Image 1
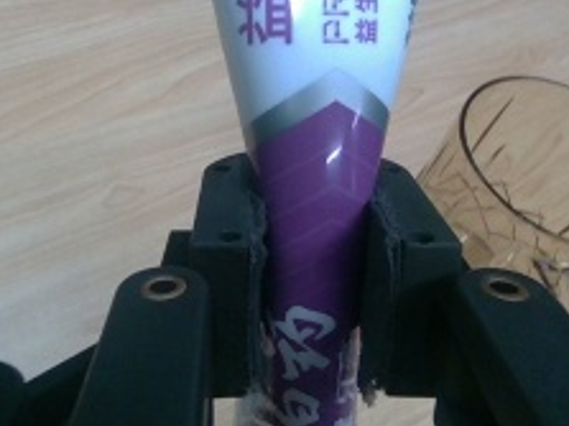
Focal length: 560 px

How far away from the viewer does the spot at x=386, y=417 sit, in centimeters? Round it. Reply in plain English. Estimated at 24 centimetres.
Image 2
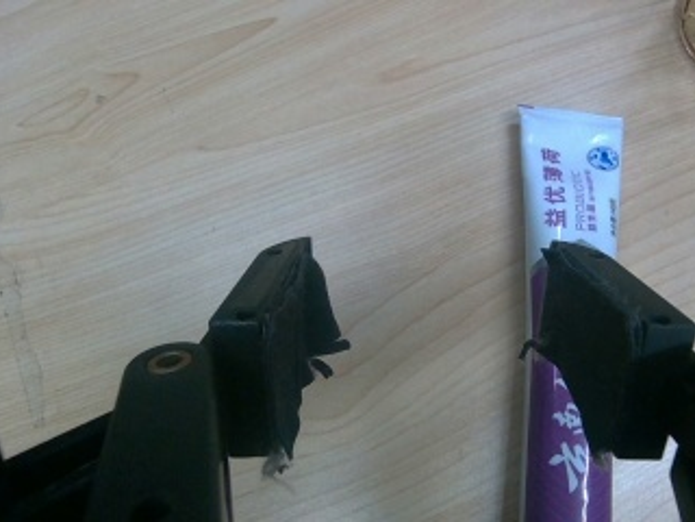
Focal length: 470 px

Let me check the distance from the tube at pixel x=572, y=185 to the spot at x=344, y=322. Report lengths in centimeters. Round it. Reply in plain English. Straight line: 11 centimetres.
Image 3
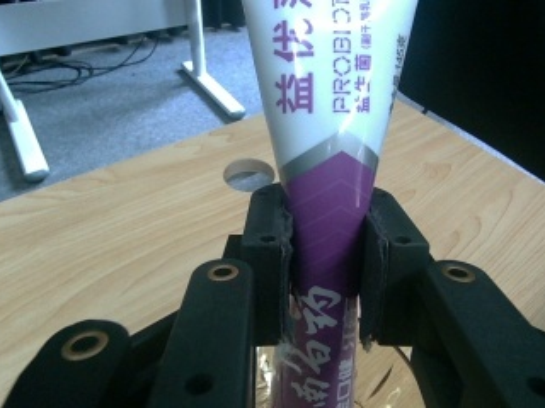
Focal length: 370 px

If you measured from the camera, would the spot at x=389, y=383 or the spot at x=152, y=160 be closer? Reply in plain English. The spot at x=389, y=383, it seems.
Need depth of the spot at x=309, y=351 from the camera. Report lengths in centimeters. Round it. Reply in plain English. Around 9 centimetres.
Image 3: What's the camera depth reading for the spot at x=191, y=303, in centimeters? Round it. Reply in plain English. 6 centimetres from the camera.
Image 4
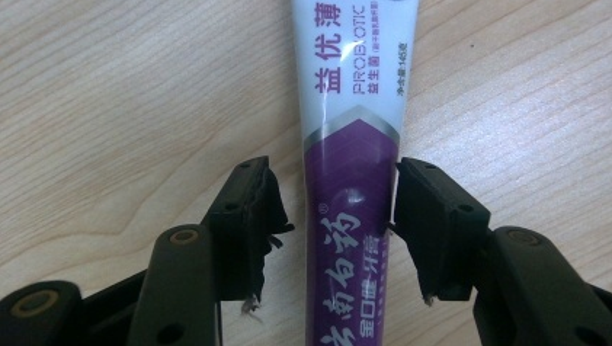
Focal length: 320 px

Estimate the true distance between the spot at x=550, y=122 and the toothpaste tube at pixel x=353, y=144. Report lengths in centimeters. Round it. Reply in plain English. Around 8 centimetres.
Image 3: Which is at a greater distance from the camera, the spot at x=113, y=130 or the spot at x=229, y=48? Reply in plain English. The spot at x=229, y=48 is farther.
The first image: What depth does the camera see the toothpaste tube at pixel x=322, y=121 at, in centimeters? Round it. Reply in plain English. I'd say 8 centimetres.
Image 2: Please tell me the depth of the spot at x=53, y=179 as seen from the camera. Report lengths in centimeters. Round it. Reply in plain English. Maybe 23 centimetres.
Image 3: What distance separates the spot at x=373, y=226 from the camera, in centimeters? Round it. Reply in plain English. 8 centimetres, roughly.
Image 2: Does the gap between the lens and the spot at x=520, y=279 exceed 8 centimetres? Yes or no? Yes
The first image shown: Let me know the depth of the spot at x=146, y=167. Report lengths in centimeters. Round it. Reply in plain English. The spot at x=146, y=167 sits about 28 centimetres away.
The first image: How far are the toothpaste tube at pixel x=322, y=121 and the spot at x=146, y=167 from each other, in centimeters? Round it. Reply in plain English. Around 22 centimetres.
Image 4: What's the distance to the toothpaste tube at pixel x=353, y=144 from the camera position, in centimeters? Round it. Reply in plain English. Estimated at 10 centimetres.
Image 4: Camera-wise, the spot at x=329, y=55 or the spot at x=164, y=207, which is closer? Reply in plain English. The closer one is the spot at x=329, y=55.
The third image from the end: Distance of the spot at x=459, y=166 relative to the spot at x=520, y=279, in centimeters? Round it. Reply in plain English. Close to 6 centimetres.
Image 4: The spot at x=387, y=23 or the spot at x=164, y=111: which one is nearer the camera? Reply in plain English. The nearer one is the spot at x=387, y=23.
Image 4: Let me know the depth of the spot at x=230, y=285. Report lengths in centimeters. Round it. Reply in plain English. Somewhere near 8 centimetres.
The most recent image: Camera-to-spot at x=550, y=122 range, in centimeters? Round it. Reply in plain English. I'd estimate 12 centimetres.
